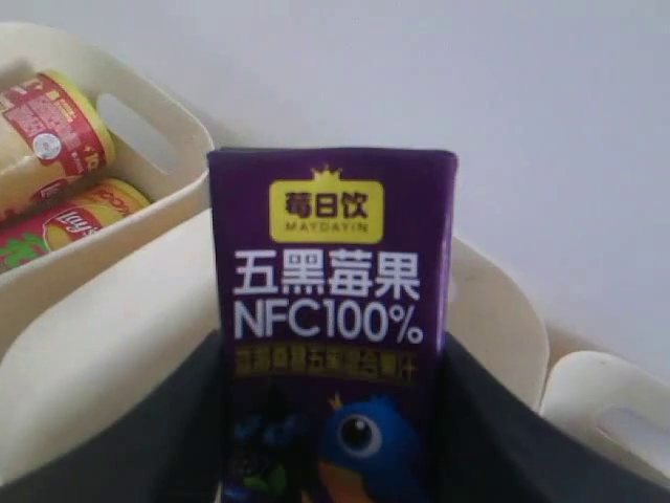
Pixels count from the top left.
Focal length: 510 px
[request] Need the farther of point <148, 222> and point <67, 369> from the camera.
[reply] That's point <148, 222>.
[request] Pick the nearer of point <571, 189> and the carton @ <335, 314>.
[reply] The carton @ <335, 314> is closest.
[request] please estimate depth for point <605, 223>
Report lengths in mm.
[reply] I'd estimate 276 mm.
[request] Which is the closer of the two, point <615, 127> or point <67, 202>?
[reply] Going with point <615, 127>.
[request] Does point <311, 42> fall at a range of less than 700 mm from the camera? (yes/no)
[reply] yes
